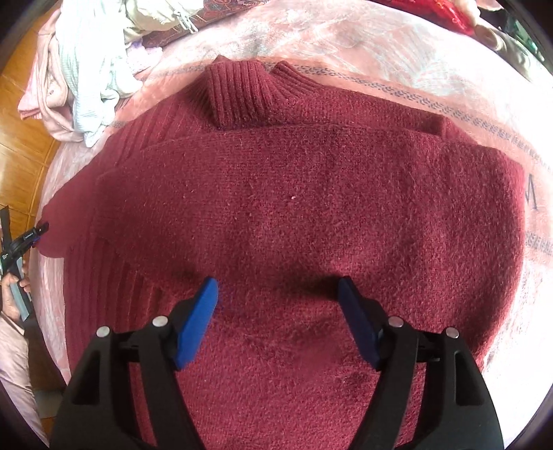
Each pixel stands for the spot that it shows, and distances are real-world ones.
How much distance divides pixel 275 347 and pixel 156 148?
0.202 meters

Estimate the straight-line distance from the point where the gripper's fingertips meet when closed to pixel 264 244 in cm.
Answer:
2.7

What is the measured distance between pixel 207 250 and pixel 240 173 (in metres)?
0.059

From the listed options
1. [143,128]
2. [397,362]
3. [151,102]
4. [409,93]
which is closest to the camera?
[397,362]

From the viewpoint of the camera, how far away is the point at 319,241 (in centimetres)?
12.8

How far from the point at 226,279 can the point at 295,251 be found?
0.050 metres

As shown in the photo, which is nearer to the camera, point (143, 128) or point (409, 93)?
point (409, 93)

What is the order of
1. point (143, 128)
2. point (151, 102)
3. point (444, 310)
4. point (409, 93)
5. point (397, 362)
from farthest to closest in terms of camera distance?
point (151, 102), point (143, 128), point (409, 93), point (444, 310), point (397, 362)

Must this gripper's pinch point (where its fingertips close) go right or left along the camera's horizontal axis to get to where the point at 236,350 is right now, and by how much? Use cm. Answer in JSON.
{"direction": "left", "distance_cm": 2.9}

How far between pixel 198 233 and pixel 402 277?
0.141m

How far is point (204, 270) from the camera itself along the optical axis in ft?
0.458

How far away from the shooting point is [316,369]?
11.2 centimetres

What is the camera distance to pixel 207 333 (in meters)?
0.130

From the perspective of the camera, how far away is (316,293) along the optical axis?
12.2cm

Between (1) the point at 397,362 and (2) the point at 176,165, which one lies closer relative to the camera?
(1) the point at 397,362

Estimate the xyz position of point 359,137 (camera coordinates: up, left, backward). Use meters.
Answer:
(0.061, -0.056, -0.128)

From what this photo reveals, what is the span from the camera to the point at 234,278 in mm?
134

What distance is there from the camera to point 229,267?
0.137 metres

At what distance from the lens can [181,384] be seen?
0.124 meters

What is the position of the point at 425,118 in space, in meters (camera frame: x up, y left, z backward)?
(0.082, -0.113, -0.117)

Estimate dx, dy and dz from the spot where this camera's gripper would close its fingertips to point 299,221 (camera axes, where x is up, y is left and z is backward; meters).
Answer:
(0.039, -0.012, -0.004)

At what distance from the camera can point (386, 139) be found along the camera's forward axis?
0.406 ft

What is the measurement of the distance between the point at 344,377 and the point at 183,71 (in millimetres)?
382

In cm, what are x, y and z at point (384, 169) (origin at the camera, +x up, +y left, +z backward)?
(3.7, -7.0, -12.3)

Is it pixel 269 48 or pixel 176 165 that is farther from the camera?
pixel 269 48

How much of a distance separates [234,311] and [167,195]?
108 mm

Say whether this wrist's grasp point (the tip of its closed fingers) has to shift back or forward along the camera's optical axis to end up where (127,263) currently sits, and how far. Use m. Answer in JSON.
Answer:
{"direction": "forward", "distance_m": 0.027}
